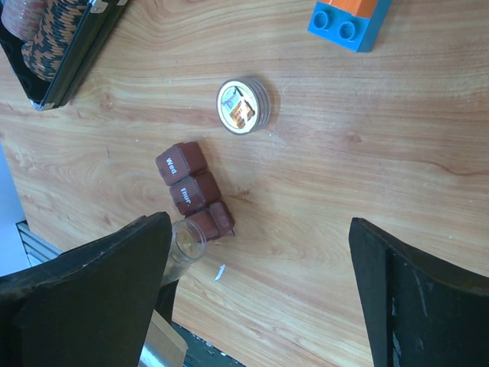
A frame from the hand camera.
**What's the lateral misalignment of the black case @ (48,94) relative to the jaws?**
left by 0.233 metres

**How far to go forward till I'm level with the black case?**
0.211 metres

